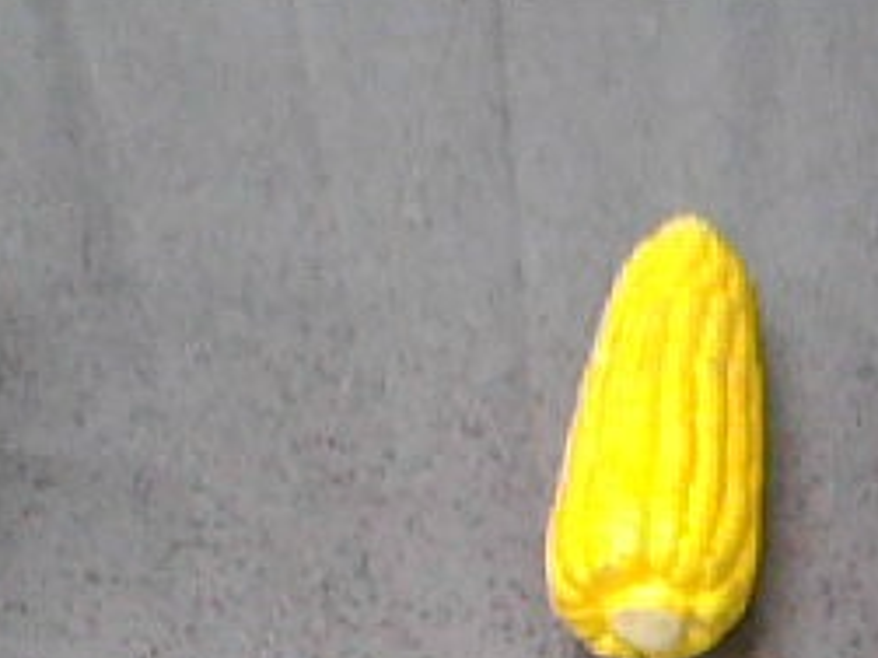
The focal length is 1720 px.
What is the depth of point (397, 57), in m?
0.684
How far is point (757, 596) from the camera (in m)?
0.441
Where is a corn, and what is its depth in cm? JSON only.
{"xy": [666, 442], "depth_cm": 41.9}
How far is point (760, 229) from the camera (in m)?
0.580
